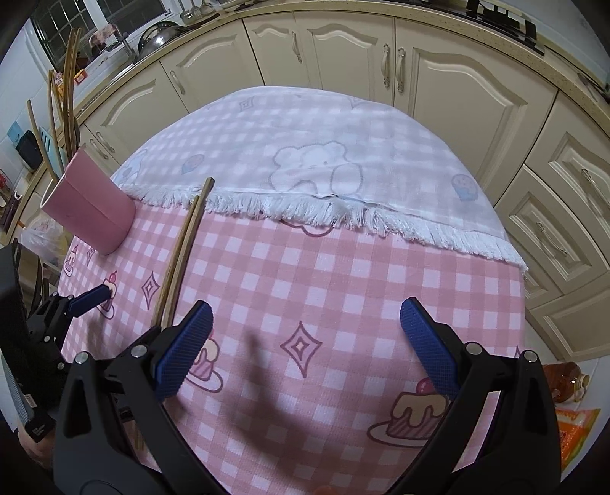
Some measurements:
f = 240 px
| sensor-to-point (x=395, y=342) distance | 4.9 inches |
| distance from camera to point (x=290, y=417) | 4.4 inches |
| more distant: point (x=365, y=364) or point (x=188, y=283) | point (x=188, y=283) |
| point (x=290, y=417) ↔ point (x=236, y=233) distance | 5.5 inches |
